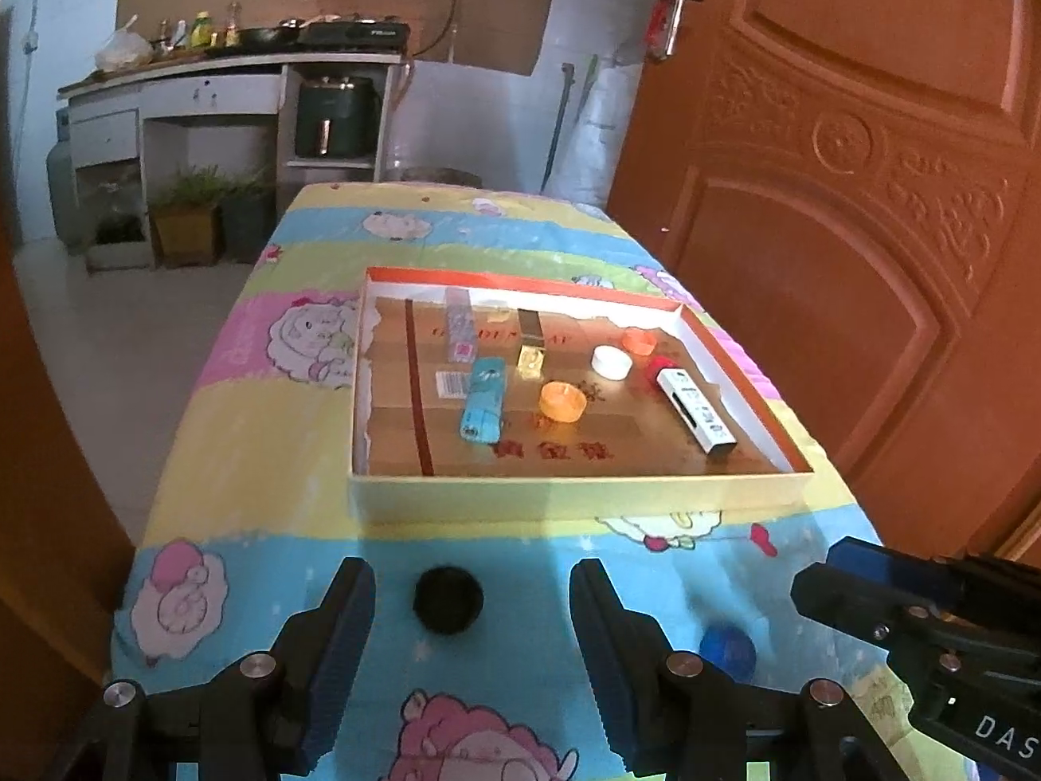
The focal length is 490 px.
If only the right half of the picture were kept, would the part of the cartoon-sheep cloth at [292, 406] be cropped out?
yes
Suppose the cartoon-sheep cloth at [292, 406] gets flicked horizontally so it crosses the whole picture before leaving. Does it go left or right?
right
